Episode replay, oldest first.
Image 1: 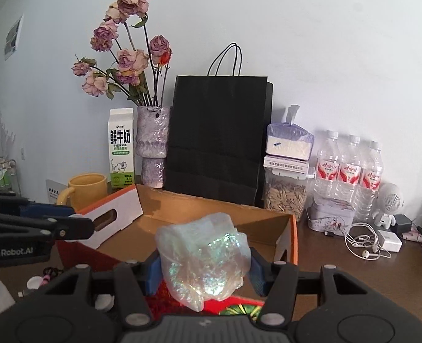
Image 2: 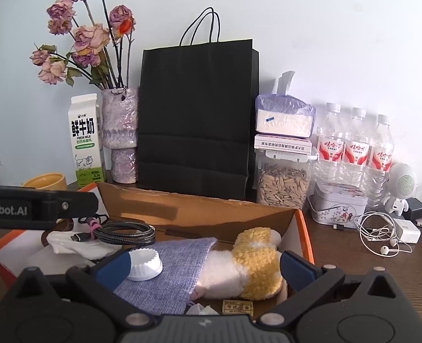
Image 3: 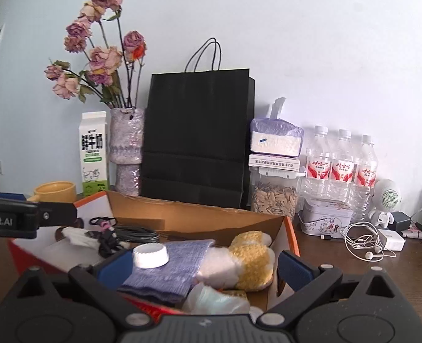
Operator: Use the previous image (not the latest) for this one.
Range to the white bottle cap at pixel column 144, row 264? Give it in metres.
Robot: Roughly 0.195 m.
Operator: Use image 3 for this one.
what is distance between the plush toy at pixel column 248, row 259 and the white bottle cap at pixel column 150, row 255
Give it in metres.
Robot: Roughly 0.110 m.
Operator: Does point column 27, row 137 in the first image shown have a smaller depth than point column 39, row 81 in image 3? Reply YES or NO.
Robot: NO.
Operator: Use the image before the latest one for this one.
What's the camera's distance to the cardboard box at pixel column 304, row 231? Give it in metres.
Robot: Roughly 0.232 m.
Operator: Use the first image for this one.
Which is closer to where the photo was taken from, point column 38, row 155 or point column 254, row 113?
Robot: Point column 254, row 113.
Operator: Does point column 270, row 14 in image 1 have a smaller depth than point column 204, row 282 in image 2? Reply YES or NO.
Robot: NO.
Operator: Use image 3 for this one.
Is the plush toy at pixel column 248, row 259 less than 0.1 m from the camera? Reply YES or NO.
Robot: NO.
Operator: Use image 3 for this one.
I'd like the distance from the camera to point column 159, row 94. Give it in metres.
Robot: Roughly 0.529 m.
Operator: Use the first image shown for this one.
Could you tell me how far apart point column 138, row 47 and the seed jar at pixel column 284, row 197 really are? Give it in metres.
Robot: Roughly 0.696 m.
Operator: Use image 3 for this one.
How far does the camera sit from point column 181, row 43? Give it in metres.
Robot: Roughly 0.591 m.
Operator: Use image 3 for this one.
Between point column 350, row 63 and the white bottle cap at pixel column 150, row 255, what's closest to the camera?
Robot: The white bottle cap at pixel column 150, row 255.
